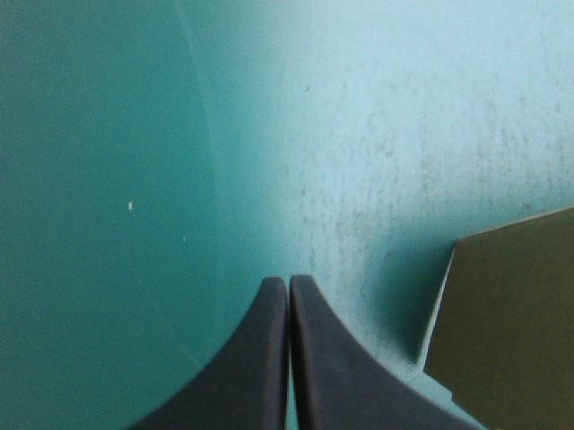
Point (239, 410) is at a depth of 6 cm.
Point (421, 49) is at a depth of 35 cm.
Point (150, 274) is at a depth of 32 cm.
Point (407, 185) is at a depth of 33 cm.
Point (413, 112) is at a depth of 34 cm.
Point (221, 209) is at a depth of 33 cm.
